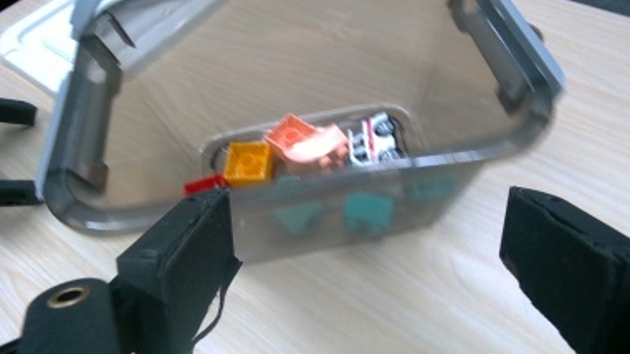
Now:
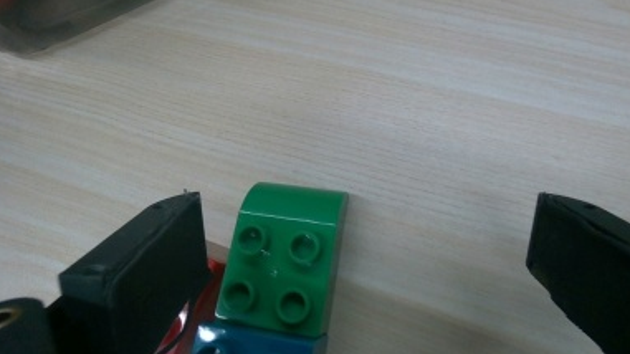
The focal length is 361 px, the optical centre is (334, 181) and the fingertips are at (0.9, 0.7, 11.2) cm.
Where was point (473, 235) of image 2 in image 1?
out of view
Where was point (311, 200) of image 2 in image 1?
out of view
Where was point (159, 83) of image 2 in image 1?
[295, 315]
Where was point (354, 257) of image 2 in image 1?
out of view
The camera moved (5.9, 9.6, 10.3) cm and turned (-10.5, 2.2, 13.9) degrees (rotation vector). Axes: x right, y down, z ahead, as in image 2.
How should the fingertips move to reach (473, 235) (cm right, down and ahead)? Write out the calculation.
Match in image 1: out of view, so can't triangulate
Estimated depth ≈ 12.3 cm
Right of the camera = (x - centre x) * depth / focal length = (473 - 334) * 12.3 / 361 = 4.7 cm
Down from the camera = (y - centre y) * depth / focal length = (235 - 181) * 12.3 / 361 = 1.8 cm
From the fingertips = (right, down, depth) - fingertips = (4.7, 1.8, 12.3) - (0.9, 0.7, 11.2) = (3.8, 1.1, 1.1) cm
Between the fingers? maybe
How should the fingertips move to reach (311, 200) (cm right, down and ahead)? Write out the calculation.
Match in image 1: out of view, so can't triangulate
Estimated depth ≈ 11.7 cm
Right of the camera = (x - centre x) * depth / focal length = (311 - 334) * 11.7 / 361 = -0.7 cm
Down from the camera = (y - centre y) * depth / focal length = (200 - 181) * 11.7 / 361 = 0.6 cm
From the fingertips = (right, down, depth) - fingertips = (-0.7, 0.6, 11.7) - (0.9, 0.7, 11.2) = (-1.6, -0.1, 0.5) cm
Between the fingers? yes
